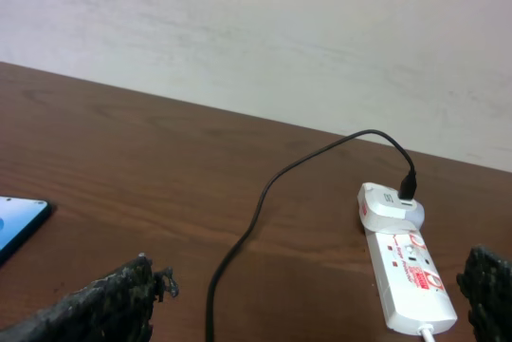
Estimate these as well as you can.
(1) Is the target, the power strip at column 408, row 261, left or right of where the fingers are?
1) left 2) right
Solution: 2) right
(2) What's the z-distance of the power strip at column 408, row 261 from the camera?
1) 6.3 inches 2) 12.6 inches
Solution: 2) 12.6 inches
